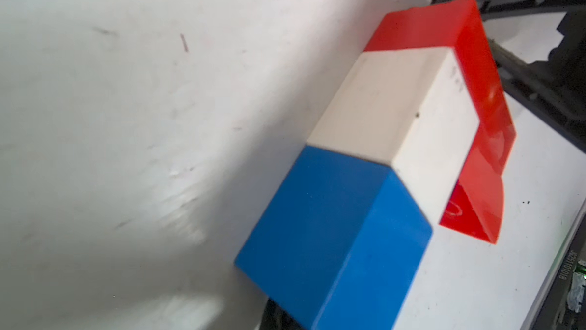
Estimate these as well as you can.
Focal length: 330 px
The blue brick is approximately 4.3 cm in width.
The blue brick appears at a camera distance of 7.8 cm.
